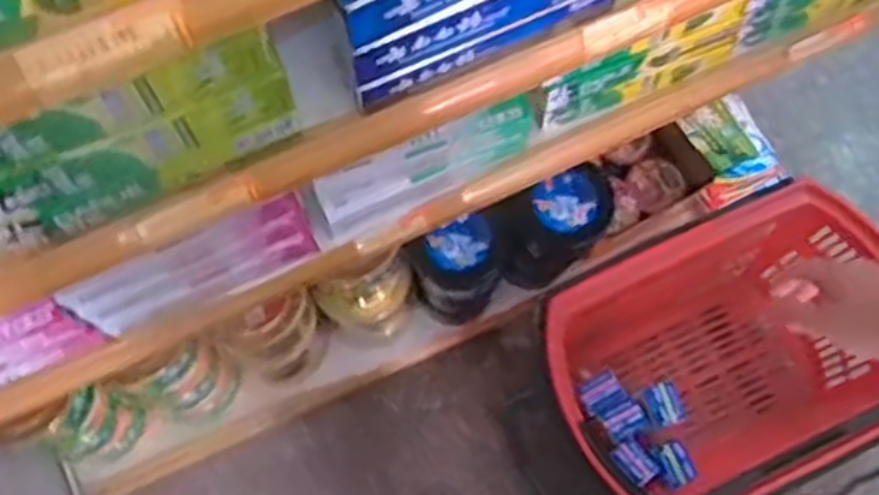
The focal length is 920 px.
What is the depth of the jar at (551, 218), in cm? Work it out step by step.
Edge pixels: (597, 166), (507, 281)
Actual span ~ 20.6 cm
Span in pixels = sqrt((597 - 507)**2 + (281 - 166)**2) = 146 px
Depth = focal length * actual span / span in pixels = 920 * 20.6 / 146 = 129.8 cm
